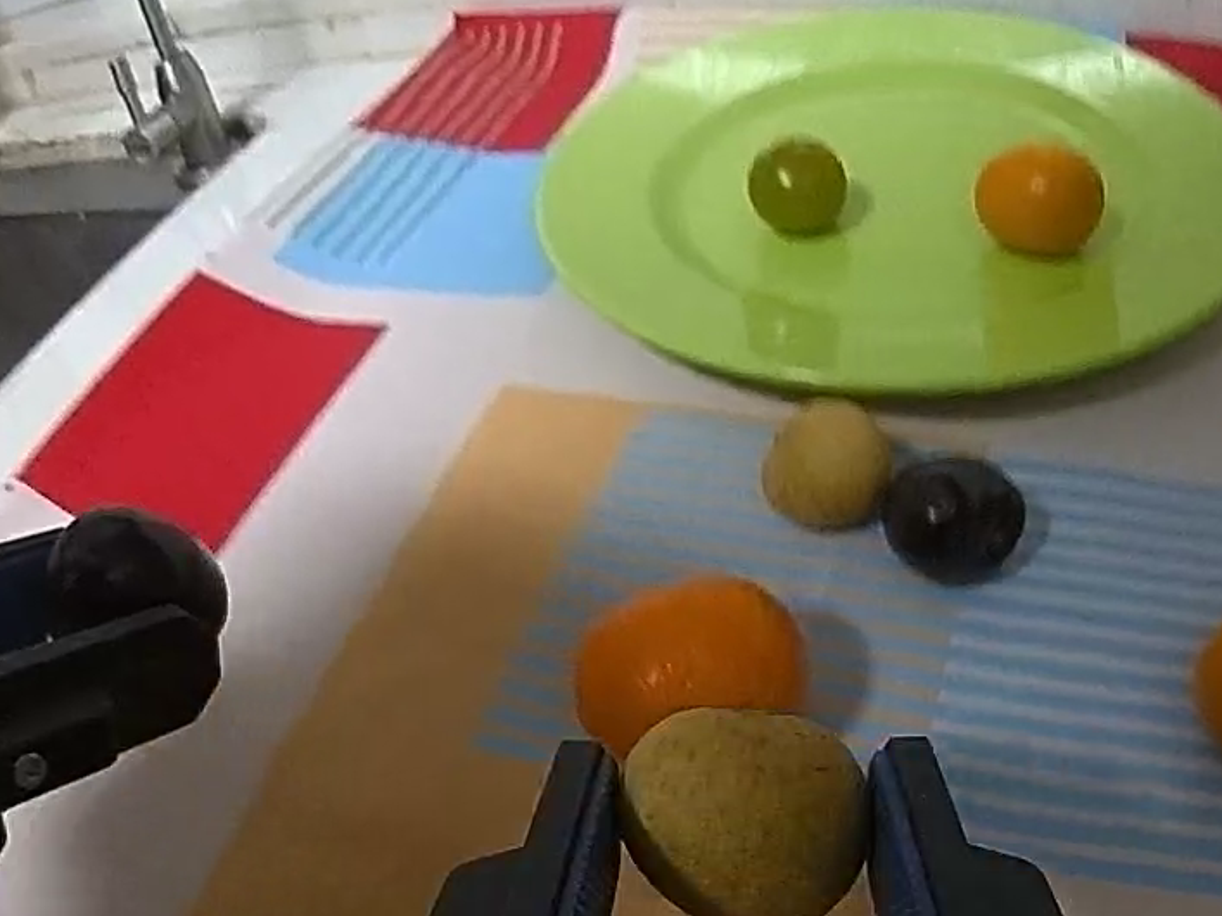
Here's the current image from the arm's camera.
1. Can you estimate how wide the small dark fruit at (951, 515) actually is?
2.8 cm.
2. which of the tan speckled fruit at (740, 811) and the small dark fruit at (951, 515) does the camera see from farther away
The small dark fruit.
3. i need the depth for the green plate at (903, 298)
27.3 cm.
